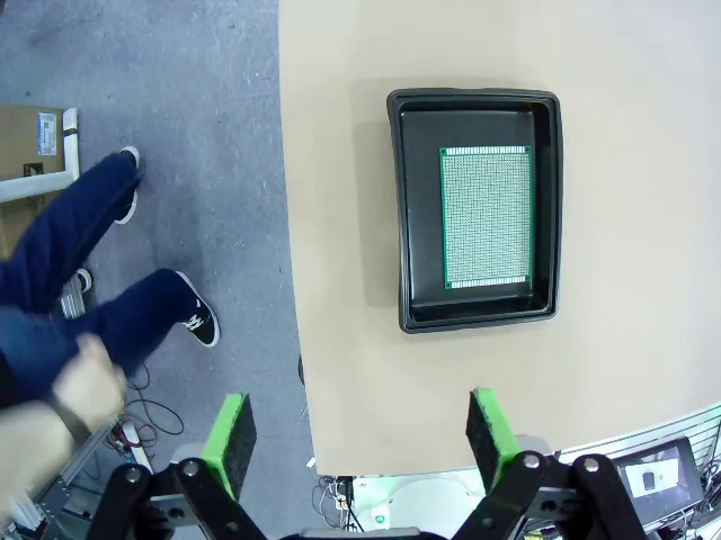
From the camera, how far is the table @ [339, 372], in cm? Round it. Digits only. 37
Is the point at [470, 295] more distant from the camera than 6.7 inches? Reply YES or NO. YES
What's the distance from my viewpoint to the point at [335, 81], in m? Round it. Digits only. 0.30
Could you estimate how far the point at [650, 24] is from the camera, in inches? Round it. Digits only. 11
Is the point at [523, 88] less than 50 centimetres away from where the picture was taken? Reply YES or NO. YES
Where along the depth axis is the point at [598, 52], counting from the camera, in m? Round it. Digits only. 0.29
